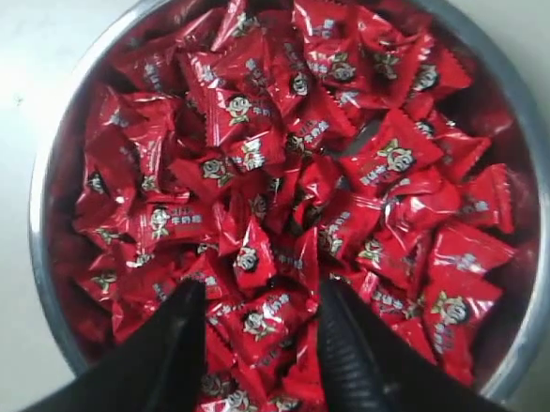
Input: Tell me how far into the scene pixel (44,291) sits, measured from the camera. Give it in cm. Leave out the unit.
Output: 22.3
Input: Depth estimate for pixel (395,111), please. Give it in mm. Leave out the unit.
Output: 209
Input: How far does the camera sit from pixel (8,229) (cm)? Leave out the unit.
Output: 27.3
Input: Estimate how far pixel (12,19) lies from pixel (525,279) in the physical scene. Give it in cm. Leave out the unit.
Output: 30.5
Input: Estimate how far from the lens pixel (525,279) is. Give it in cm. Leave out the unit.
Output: 18.4
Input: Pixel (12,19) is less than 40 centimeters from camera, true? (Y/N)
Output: Y
